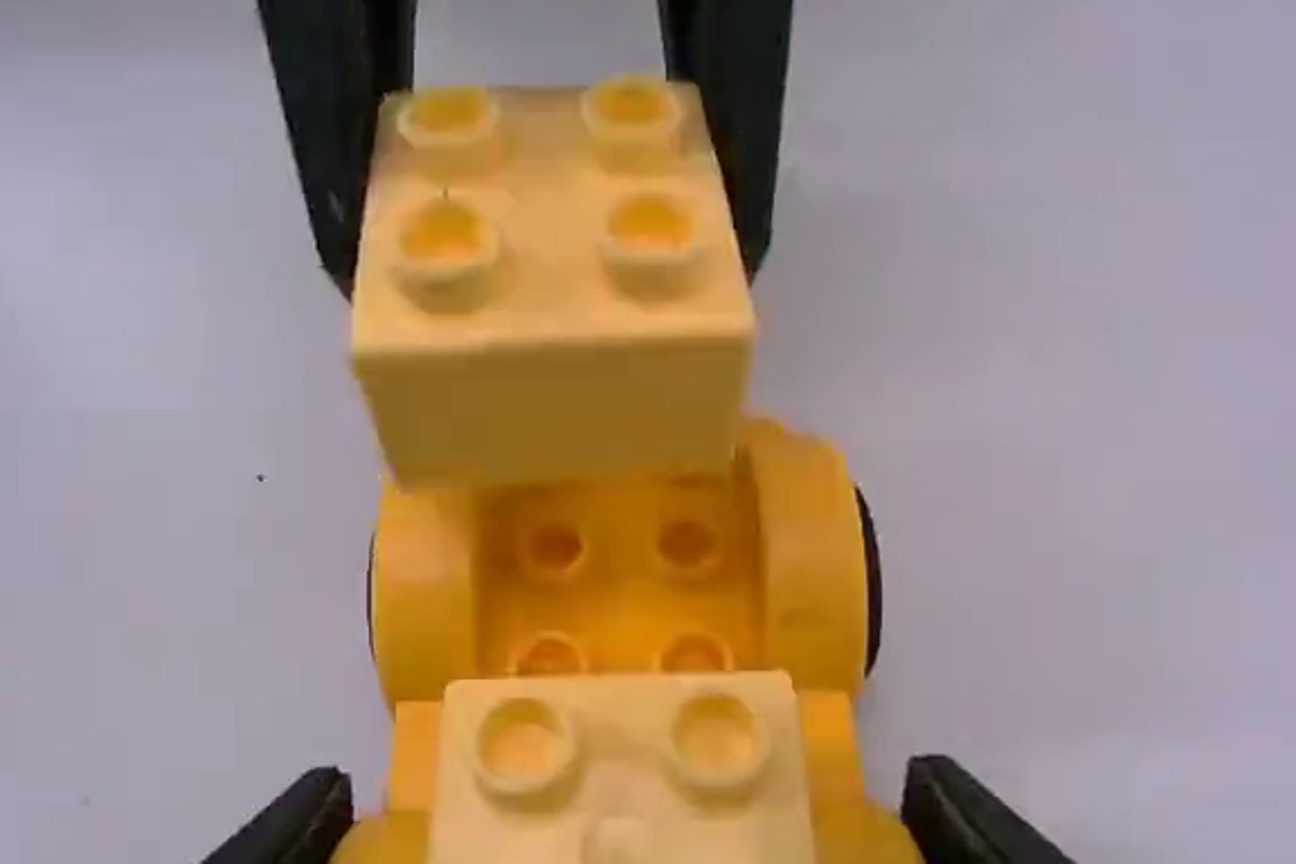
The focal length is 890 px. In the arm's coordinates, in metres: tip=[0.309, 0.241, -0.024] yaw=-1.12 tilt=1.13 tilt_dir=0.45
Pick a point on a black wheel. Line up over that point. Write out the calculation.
Black wheel: pixel (867, 536)
Where the gripper would land: (639, 815)
Offset right in the image ≈ 0.027 m
Offset up in the image ≈ 0.031 m
Image right, in the arm's axes = (cos(yaw), sin(yaw)) = (cos(-1.12), sin(-1.12)) = (0.436, -0.900)
Image up, in the arm's axes = (-sin(yaw), cos(yaw)) = (0.900, 0.436)
Move = offset right × image right + offset up × image up = 0.027 × (0.436, -0.900) + 0.031 × (0.900, 0.436) = (0.040, -0.011) m
Goal = tip + move = (0.309, 0.241) + (0.040, -0.011) = (0.349, 0.230) m
Length of the move = √(0.040² + (-0.011)²) = 0.041 m
Lined up to begin with (within 0.02 m)? 0.041 ≥ 0.02, so no
